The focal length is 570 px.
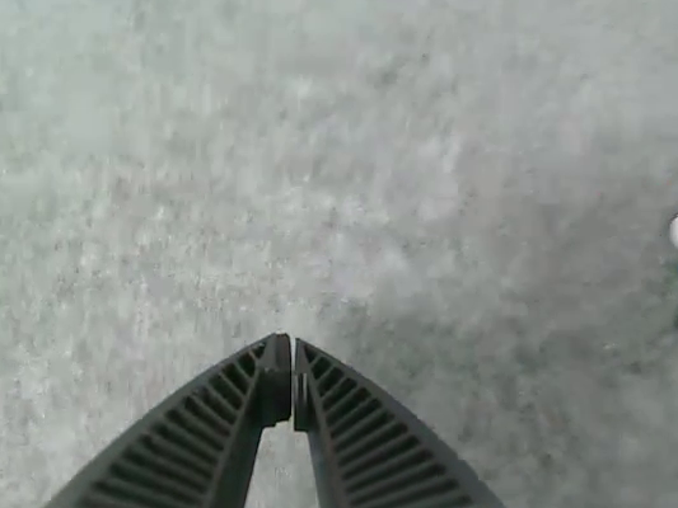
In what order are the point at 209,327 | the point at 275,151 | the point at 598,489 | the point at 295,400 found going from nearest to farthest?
1. the point at 295,400
2. the point at 598,489
3. the point at 209,327
4. the point at 275,151

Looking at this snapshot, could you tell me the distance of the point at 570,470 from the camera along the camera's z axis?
16.2 cm

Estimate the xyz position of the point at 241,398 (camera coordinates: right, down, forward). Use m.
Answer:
(-0.019, 0.027, 0.109)

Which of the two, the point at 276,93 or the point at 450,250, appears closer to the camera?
the point at 450,250

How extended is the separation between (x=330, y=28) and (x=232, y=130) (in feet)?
0.197

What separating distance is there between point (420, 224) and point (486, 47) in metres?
0.081

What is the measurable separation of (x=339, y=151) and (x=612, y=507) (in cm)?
13.8

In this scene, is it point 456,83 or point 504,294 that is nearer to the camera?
point 504,294

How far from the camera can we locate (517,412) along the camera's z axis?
169 mm

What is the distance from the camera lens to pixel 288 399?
0.120m

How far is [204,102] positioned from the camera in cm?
21.7

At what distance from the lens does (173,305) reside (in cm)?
18.4

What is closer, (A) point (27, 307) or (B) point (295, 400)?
(B) point (295, 400)

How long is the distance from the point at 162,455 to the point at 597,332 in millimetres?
138

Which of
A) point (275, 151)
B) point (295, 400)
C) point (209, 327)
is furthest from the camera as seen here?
point (275, 151)

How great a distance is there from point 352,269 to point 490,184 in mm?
57

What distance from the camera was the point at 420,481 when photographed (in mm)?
89

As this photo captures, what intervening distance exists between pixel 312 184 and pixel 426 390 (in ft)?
0.262

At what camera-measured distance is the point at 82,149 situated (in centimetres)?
20.9

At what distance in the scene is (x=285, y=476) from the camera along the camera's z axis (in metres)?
0.162

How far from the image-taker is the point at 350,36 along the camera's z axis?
0.228m

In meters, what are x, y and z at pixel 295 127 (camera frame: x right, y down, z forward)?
(-0.016, -0.047, 0.211)

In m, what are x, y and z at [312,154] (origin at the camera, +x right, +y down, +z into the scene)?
(-0.010, -0.036, 0.206)
